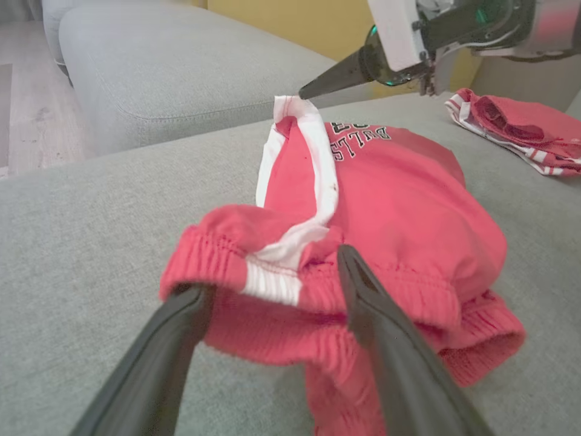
Question: Estimate the distance between the camera and the surface at column 258, row 61.
Answer: 61 cm, roughly.

Question: Which is farther out, the surface at column 559, row 137 or the surface at column 127, row 137?
Answer: That would be the surface at column 127, row 137.

Question: Given the surface at column 525, row 154 and the surface at column 37, row 80, return the one farther from the camera.
Answer: The surface at column 37, row 80, I'd say.

Question: From where the camera is, is the surface at column 307, row 343 the more distant one compared to the surface at column 0, row 311? Write 1 for yes and 0 for no.
Answer: 0

Question: Not the pixel distance, the real one: how far is the surface at column 559, row 137 from the surface at column 0, row 311?
Answer: 51 cm or so.

